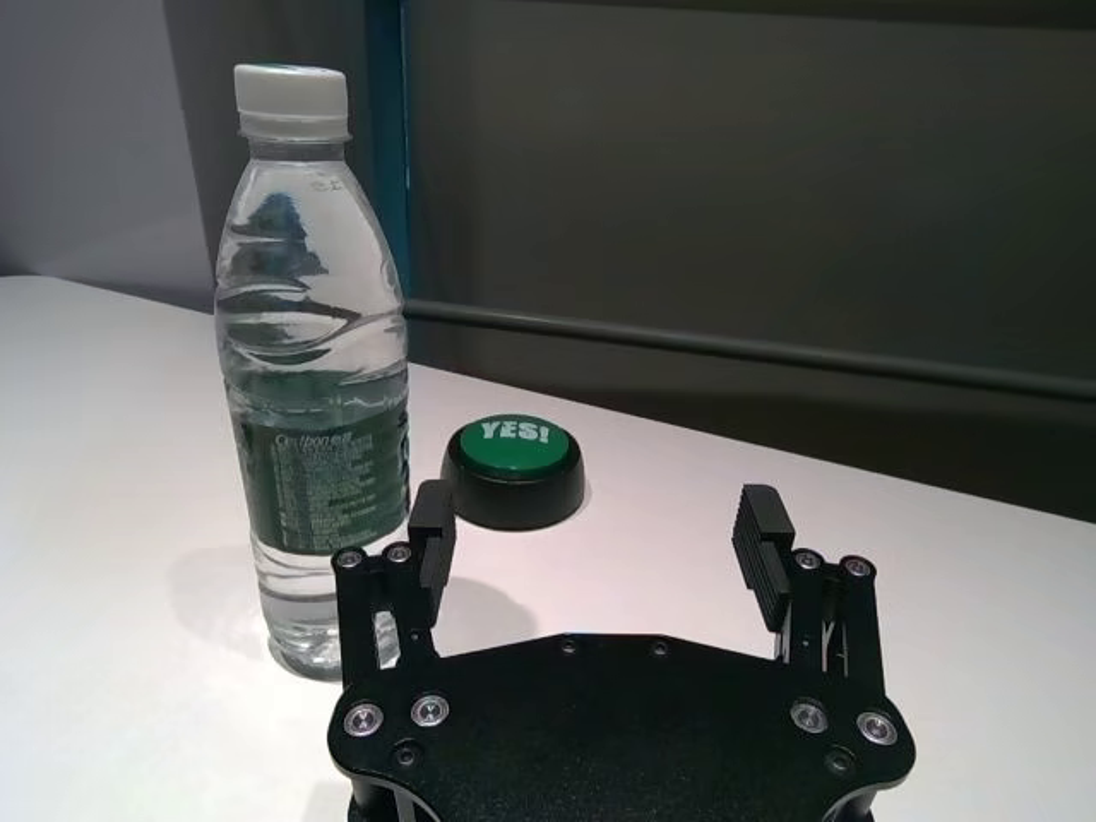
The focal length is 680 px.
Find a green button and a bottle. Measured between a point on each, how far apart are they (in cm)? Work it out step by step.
Green button: at (516, 446), depth ≈ 39.5 cm
Bottle: at (310, 303), depth ≈ 21.6 cm
Gap in the image plane ≈ 7.7 cm
Depth gap = 39.5 − 21.6 = 17.9 cm
Total distance = √(gap in the image plane² + depth gap²) = √(7.7² + 17.9²) = 19.5 cm
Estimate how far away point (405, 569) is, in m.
0.147
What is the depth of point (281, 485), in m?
0.240
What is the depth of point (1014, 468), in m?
0.856
